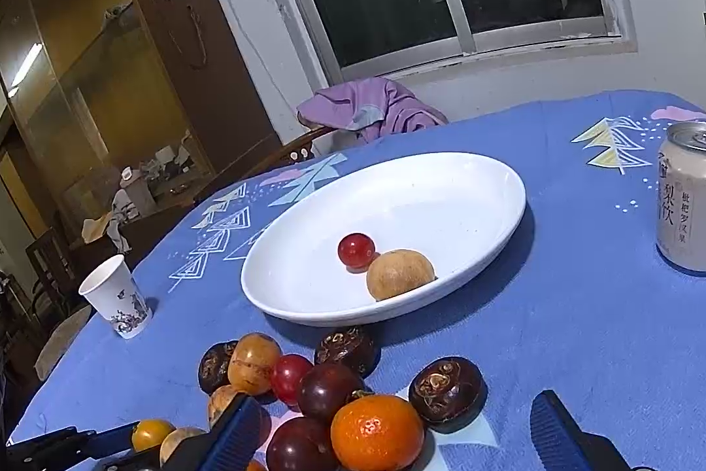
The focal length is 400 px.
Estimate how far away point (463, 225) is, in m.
0.347
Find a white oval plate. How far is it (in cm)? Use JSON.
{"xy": [454, 208], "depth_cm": 37.3}
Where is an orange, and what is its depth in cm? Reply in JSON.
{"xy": [378, 432], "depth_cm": 17.6}
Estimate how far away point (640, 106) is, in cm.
42.7
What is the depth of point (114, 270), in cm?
37.4
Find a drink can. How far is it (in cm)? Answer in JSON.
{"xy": [701, 157], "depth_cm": 17.9}
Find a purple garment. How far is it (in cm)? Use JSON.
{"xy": [374, 107], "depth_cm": 107.0}
